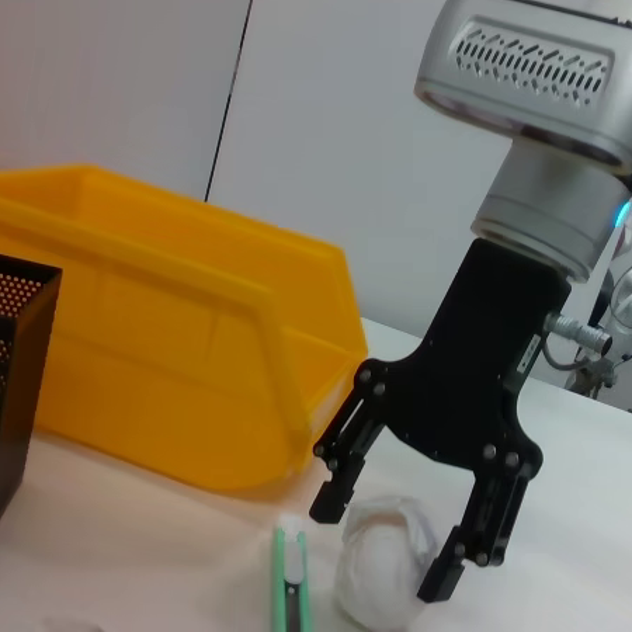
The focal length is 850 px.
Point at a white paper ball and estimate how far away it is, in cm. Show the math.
Position in the image: (382, 565)
Edges: (342, 550), (426, 573)
Size in pixels = sqrt((426 - 342)^2 + (573 - 550)^2) = 87 px
Physical size: about 3.9 cm
Depth = focal length * physical size / size in pixels = 850 * 3.9 / 87 = 38.1 cm
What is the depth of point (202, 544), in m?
0.41
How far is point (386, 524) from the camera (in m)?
0.38
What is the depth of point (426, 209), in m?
0.84
